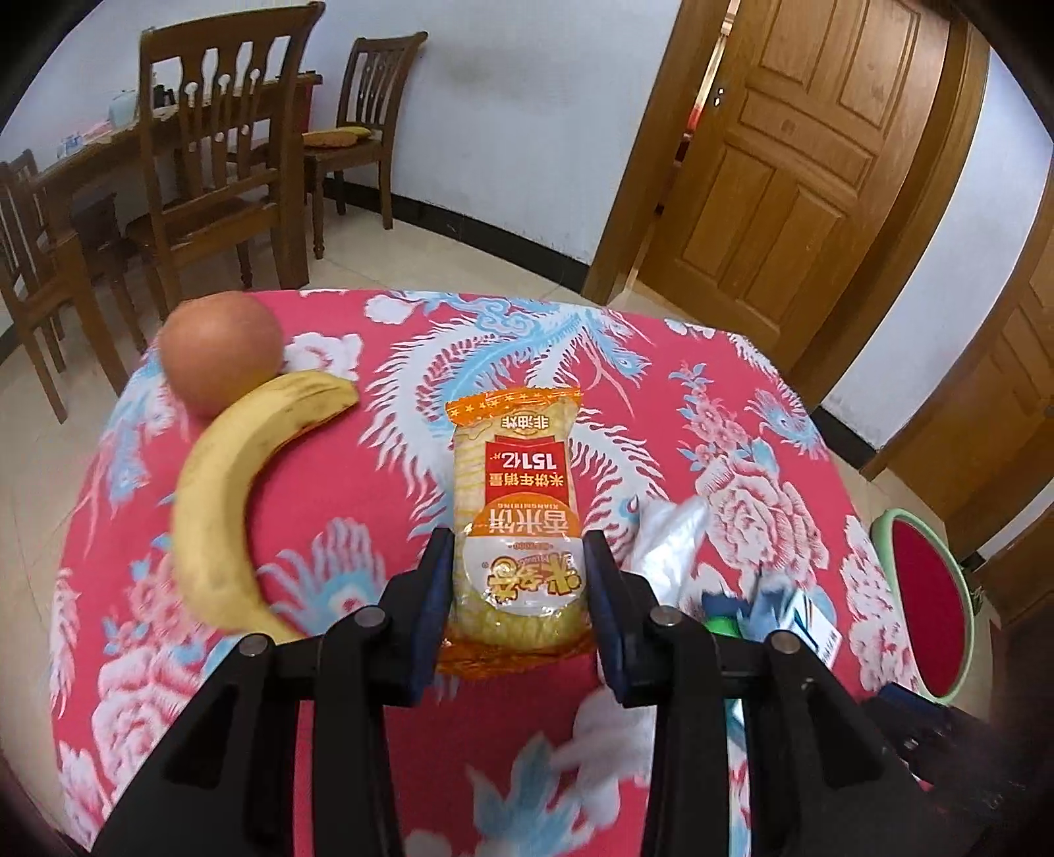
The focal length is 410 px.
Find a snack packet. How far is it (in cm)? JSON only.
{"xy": [518, 614], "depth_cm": 9.9}
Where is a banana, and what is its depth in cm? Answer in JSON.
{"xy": [214, 572], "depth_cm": 11.8}
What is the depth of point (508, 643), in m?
0.097
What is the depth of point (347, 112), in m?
1.210
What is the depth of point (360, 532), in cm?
17.3
